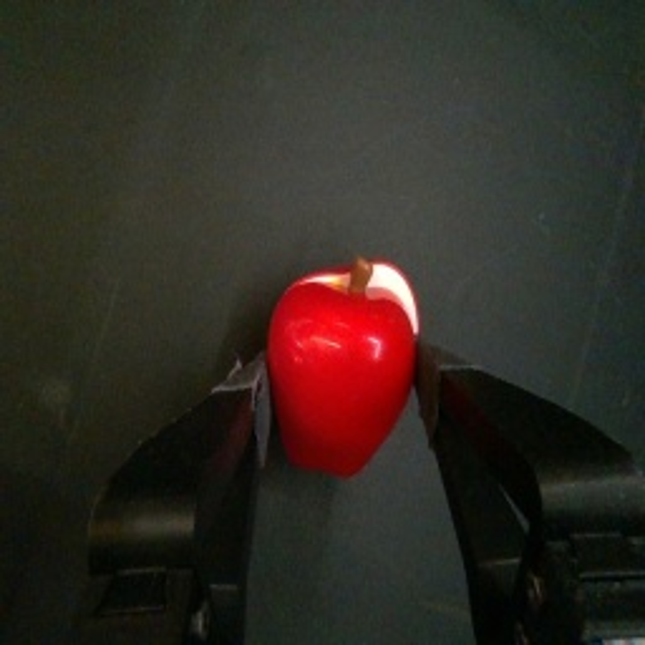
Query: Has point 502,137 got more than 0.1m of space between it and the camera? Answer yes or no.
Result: yes
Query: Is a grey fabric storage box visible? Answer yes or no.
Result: no
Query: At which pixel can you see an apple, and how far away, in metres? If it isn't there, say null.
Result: 341,374, 0.123m
